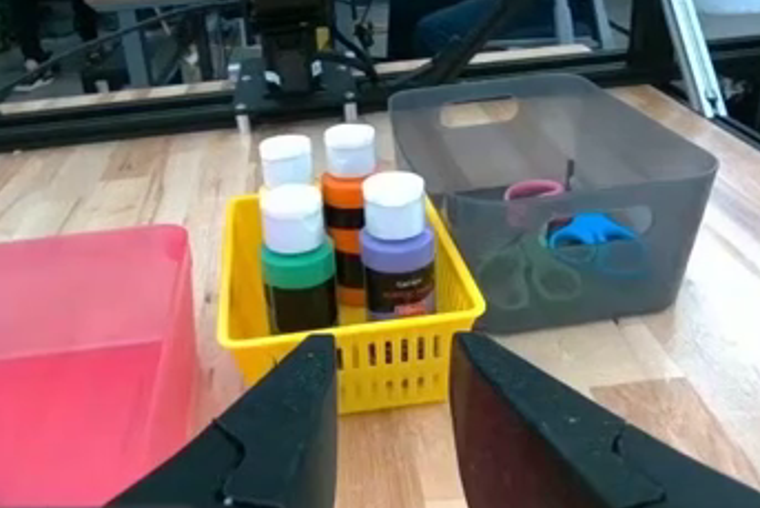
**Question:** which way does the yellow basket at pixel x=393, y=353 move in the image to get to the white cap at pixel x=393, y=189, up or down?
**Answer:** up

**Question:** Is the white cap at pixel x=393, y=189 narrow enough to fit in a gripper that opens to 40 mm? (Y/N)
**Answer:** Y

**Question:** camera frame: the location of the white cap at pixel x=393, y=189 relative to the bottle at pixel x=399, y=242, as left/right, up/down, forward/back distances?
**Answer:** left 3 mm; up 23 mm; back 3 mm

